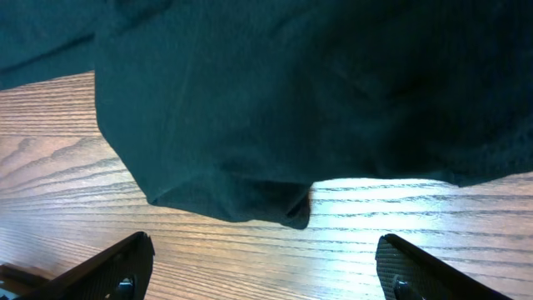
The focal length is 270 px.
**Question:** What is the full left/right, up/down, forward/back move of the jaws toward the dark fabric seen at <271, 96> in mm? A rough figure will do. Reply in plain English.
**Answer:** 3 mm to the right, 44 mm up and 43 mm forward to reach the dark fabric seen at <271, 96>.

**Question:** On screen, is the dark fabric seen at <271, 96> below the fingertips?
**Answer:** No.

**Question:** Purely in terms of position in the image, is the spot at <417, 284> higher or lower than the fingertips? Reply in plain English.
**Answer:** In the image, the spot at <417, 284> appears lower than the fingertips.

